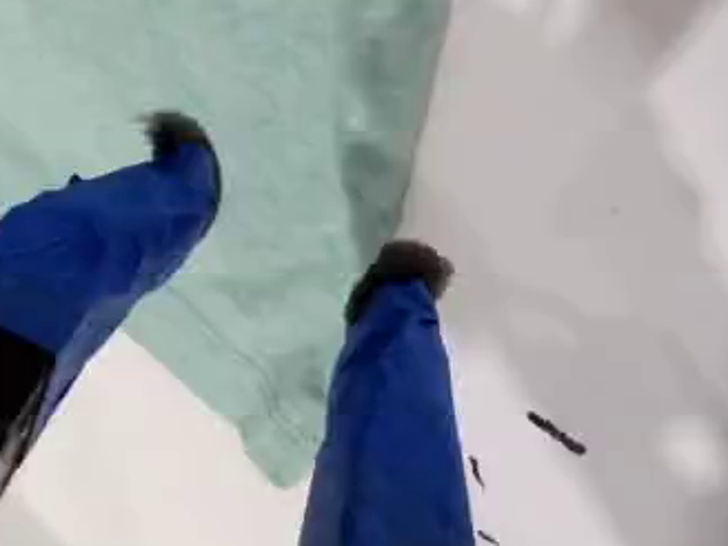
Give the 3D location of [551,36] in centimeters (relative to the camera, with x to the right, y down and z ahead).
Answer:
(3.7, -4.7, 22.2)

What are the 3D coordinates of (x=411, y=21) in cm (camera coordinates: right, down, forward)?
(1.0, -5.3, 23.5)

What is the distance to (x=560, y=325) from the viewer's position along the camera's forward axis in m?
0.241

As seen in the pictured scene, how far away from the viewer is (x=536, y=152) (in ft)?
0.758

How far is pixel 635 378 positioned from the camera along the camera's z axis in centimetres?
23.5

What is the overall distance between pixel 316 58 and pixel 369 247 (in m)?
0.045

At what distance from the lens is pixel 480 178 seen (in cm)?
24.0

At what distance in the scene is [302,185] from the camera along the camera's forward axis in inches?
10.29

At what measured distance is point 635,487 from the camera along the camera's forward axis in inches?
9.60

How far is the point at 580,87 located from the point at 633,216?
0.028 m

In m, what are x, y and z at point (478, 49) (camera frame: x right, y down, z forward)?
(0.024, -0.046, 0.231)

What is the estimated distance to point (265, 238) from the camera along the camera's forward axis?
0.274m

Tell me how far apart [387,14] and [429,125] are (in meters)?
0.025

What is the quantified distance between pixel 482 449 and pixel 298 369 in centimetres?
5.3

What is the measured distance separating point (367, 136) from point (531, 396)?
0.231 ft

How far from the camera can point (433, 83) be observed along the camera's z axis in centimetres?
23.9

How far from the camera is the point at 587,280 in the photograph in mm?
234

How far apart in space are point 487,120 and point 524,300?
0.041 m
